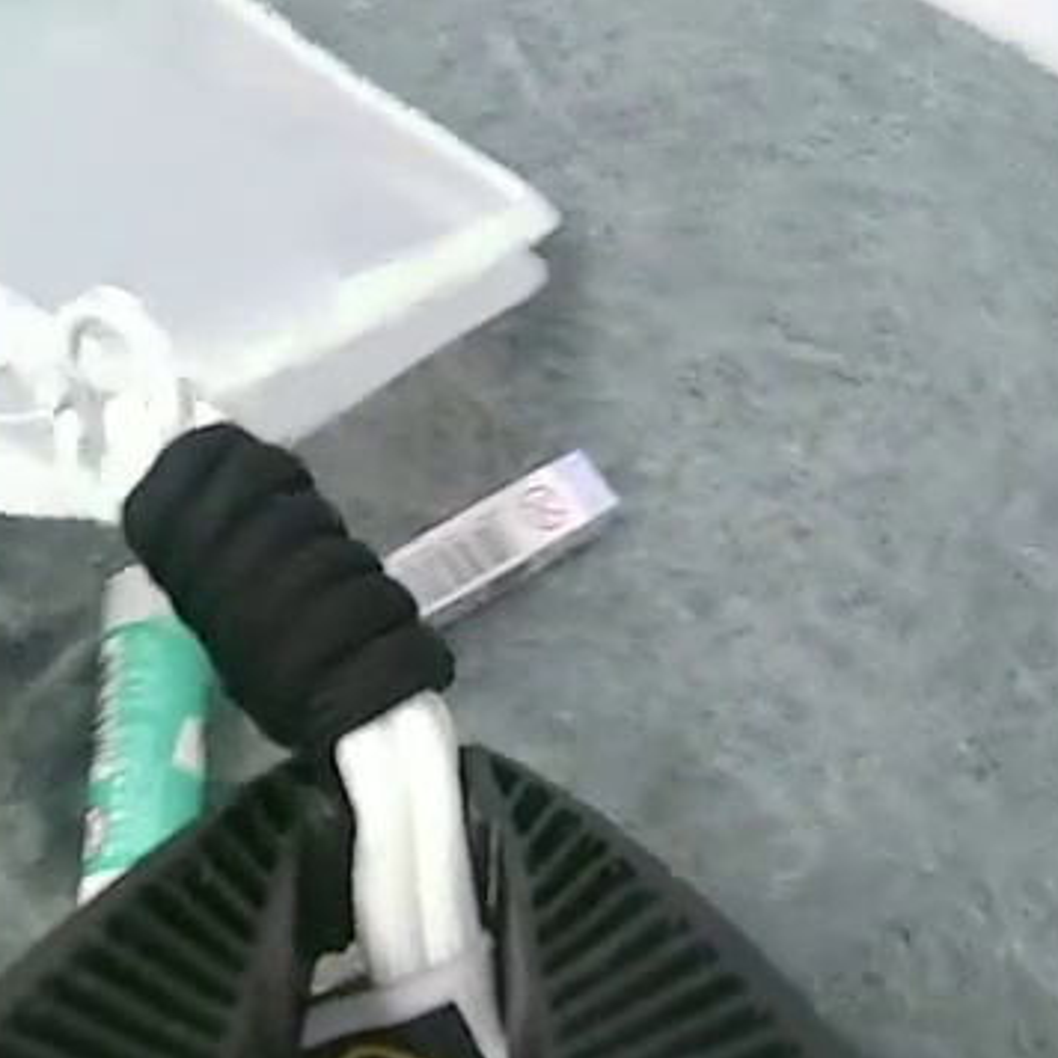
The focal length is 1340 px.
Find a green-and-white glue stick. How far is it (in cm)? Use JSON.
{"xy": [156, 670], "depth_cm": 25.2}
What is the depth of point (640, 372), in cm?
31.5
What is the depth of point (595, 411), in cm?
30.8
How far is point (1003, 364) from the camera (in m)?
0.333
